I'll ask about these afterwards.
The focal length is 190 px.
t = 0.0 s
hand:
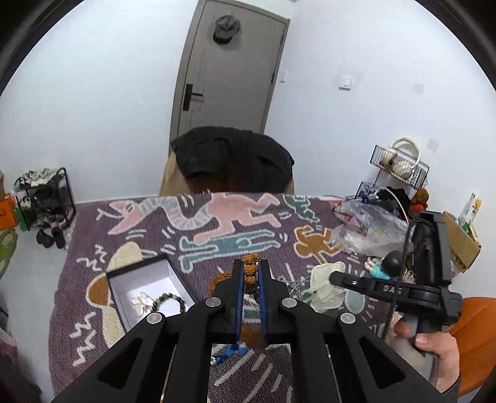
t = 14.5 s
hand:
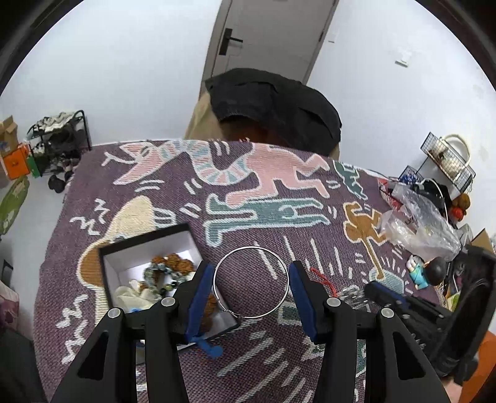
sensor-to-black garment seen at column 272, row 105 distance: 51.1 cm
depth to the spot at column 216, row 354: 15.9 cm
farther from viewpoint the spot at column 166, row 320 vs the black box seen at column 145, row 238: the black box seen at column 145, row 238
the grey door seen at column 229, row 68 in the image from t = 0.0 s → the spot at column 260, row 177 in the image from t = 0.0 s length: 125.6 cm
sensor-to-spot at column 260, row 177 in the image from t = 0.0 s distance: 69.0 cm
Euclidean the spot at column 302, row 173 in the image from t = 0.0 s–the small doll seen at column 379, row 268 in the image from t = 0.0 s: 108.5 cm
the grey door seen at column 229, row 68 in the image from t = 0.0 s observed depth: 125.3 cm
